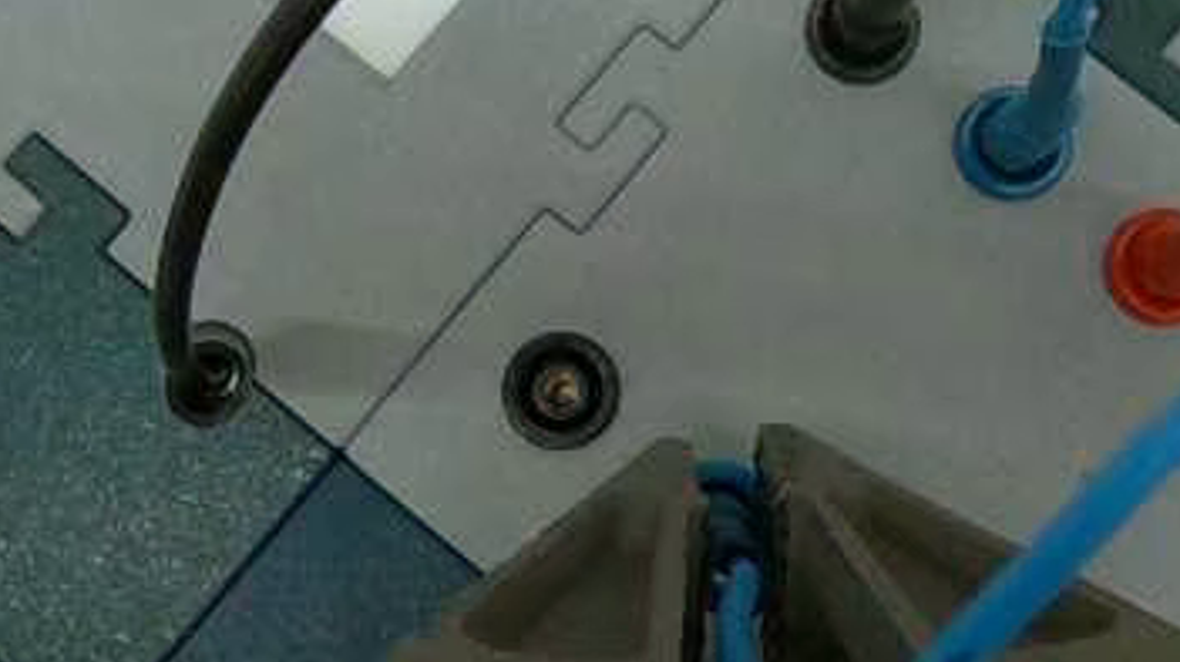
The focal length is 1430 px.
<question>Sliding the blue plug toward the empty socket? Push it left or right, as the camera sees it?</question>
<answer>left</answer>
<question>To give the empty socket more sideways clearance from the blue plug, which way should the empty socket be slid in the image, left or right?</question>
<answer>left</answer>
